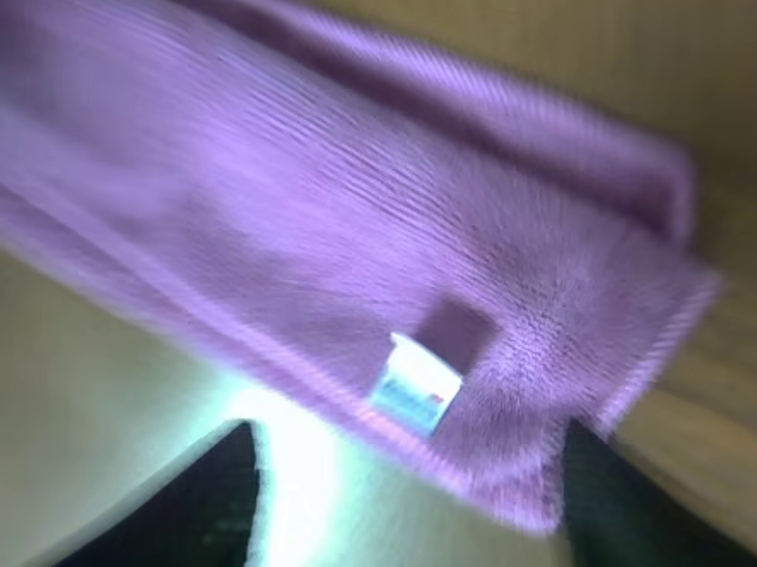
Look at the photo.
**Question:** So in this shot, is the purple cloth seen at <287, 181> right or left of the small white label?
**Answer:** Left.

**Question:** In terms of width, is the small white label larger than 0.45 inches?
**Answer:** Yes.

**Question:** To bring the small white label over to the purple cloth seen at <287, 181>, does the robot need to move it down or up in the image?
**Answer:** Up.

